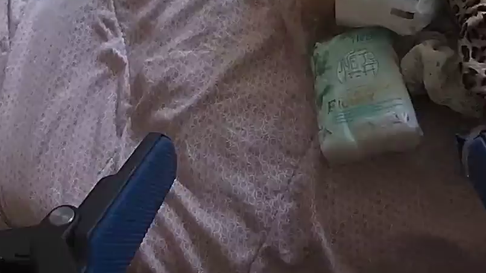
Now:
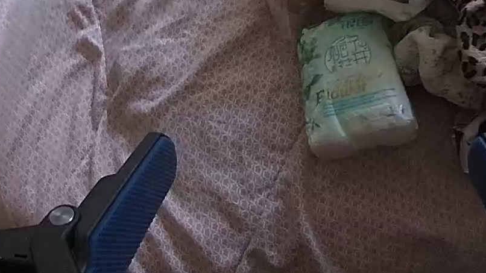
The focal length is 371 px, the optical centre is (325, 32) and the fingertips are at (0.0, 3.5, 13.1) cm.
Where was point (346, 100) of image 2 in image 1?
[355, 109]
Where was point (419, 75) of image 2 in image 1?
[424, 86]
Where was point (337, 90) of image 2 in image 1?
[348, 100]
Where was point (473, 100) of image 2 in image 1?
[474, 109]
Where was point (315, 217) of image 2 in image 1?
[326, 217]
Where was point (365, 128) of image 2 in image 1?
[372, 135]
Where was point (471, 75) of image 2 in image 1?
[470, 86]
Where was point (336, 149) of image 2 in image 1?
[345, 154]
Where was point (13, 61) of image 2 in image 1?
[39, 69]
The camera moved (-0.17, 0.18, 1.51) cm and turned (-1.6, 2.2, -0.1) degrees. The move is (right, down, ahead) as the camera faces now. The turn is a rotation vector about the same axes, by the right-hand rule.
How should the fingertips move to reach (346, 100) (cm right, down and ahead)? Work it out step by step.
Match in image 1: (355, 109)
Lens distortion: small
Corrected for the turn = (355, 109) rotated by (1.6, -2.2, 0.1) degrees = (340, 98)
Disparity in x = 340 - 346 = -6 px, too small to triangulate
Depth by eye ≈ 17.7 cm
Right of the camera = (x - centre x) * depth / focal length = (346 - 325) * 17.7 / 371 = 1.0 cm
Down from the camera = (y - centre y) * depth / focal length = (100 - 32) * 17.7 / 371 = 3.2 cm
Offset = (right, down, depth) - fingertips = (1.0, 3.2, 17.7) - (0.0, 3.5, 13.1) = (1.0, -0.3, 4.6) cm
Between the fingers? no
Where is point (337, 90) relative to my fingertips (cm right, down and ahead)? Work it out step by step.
Match in image 1: (348, 100)
Lens distortion: small
Corrected for the turn = (348, 100) rotated by (1.6, -2.2, 0.1) degrees = (334, 89)
Disparity in x = 334 - 337 = -3 px, too small to triangulate
Depth by eye ≈ 18.1 cm
Right of the camera = (x - centre x) * depth / focal length = (337 - 325) * 18.1 / 371 = 0.6 cm
Down from the camera = (y - centre y) * depth / focal length = (90 - 32) * 18.1 / 371 = 2.8 cm
Offset = (right, down, depth) - fingertips = (0.6, 2.8, 18.1) - (0.0, 3.5, 13.1) = (0.6, -0.7, 5.0) cm
Between the fingers? no
